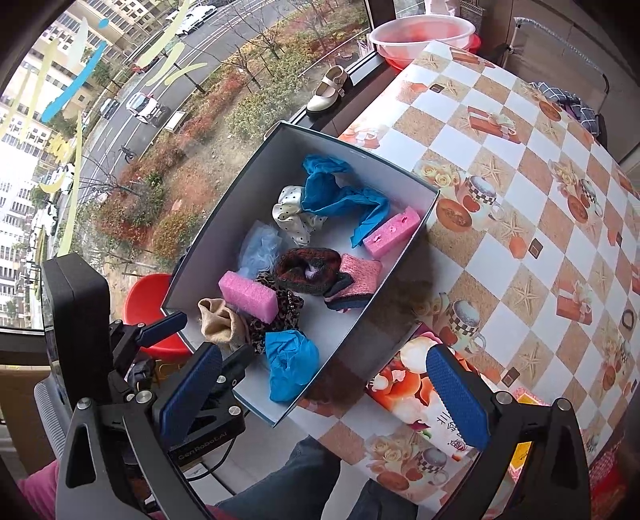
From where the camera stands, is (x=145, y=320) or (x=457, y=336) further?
(x=145, y=320)

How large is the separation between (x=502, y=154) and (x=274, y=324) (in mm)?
416

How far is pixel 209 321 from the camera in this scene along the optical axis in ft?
0.85

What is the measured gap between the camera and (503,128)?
0.886ft

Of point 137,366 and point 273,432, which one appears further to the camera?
point 273,432

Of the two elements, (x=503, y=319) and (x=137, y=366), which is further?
(x=137, y=366)

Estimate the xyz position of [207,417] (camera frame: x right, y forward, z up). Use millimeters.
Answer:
(-65, 110, -80)

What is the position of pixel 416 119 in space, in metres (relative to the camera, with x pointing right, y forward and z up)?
(0.147, 0.313, 0.242)

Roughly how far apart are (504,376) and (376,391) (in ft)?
0.60

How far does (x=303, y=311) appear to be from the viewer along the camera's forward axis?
31.9 cm

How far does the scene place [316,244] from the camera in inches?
12.92

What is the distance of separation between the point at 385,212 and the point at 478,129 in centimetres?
23.6

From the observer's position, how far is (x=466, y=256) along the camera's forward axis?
0.902ft

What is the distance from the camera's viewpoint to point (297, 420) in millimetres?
301

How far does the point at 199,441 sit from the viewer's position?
95 mm

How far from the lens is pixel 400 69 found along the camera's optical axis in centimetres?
62.3

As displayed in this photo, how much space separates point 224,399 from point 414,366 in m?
0.17

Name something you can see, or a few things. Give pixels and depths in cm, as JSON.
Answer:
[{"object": "checkered tablecloth", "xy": [520, 208], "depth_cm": 25.7}]
